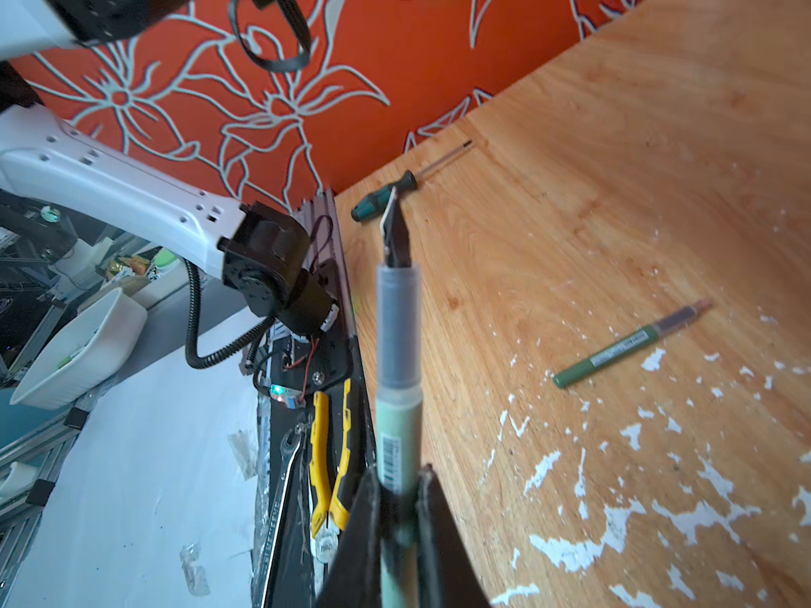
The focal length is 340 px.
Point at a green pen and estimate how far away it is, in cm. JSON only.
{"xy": [652, 332], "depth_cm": 25.3}
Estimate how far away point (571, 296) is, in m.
0.311
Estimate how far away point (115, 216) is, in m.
0.310
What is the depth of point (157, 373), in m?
0.554
